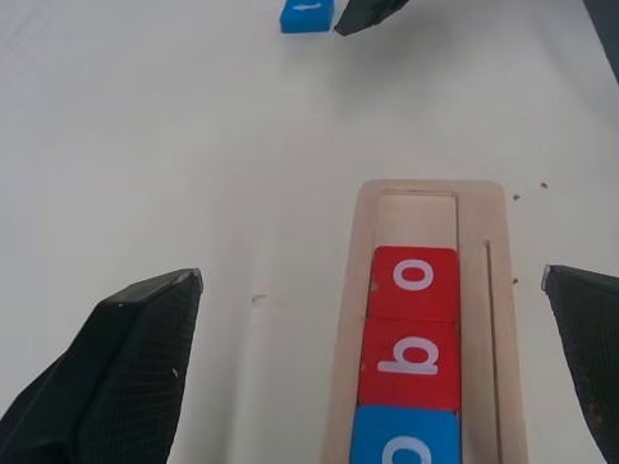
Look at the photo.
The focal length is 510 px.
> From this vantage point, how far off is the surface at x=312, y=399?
15.6 centimeters
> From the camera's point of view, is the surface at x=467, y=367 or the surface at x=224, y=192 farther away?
the surface at x=224, y=192
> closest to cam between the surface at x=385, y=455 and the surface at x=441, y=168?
the surface at x=385, y=455
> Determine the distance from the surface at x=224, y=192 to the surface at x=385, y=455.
13.3 centimeters
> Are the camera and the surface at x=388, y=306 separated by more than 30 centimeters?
nope
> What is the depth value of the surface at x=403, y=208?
19.6 centimeters
